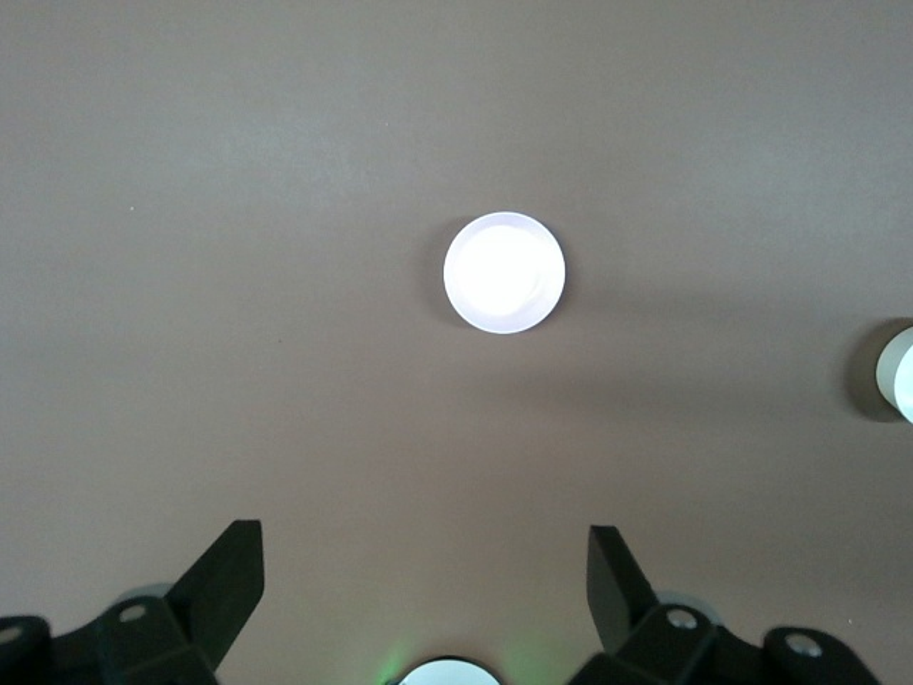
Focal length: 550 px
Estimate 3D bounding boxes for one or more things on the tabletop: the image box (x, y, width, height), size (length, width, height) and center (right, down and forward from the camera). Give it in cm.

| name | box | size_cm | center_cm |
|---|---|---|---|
| white round cup | [444, 211, 121, 123] | [12.0, 12.0, 2.0] | [4.9, -7.2, 57.8] |

